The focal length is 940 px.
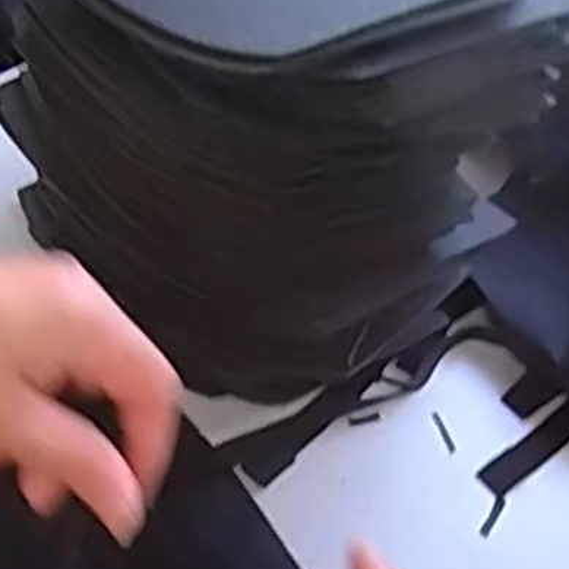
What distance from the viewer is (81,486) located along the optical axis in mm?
308

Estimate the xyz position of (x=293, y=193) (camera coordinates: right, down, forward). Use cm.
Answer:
(0.4, -4.4, 45.8)

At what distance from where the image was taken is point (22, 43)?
0.549m

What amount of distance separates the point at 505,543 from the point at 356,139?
0.869 ft

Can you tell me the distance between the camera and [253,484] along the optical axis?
0.552 meters

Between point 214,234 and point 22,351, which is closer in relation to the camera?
point 22,351

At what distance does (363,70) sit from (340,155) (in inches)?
2.12

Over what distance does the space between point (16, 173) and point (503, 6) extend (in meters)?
0.411

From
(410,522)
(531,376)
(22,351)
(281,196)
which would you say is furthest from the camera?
(531,376)

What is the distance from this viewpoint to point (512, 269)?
2.049ft

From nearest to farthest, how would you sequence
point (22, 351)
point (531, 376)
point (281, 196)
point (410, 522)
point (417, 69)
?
point (22, 351) < point (417, 69) < point (281, 196) < point (410, 522) < point (531, 376)

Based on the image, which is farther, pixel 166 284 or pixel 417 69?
pixel 166 284

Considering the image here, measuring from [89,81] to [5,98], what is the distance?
0.282ft

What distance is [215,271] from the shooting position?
53.1cm

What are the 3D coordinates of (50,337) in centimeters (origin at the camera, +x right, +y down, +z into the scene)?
(-7.4, 1.7, 29.7)

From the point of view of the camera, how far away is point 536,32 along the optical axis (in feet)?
1.369

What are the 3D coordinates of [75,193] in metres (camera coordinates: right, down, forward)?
(-0.127, -0.055, 0.571)

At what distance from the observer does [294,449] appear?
570 millimetres

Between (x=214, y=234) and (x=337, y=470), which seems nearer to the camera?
(x=214, y=234)

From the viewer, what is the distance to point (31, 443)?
11.93 inches

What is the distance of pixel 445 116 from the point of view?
1.422 ft

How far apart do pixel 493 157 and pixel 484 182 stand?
0.063ft

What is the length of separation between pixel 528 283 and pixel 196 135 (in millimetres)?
270
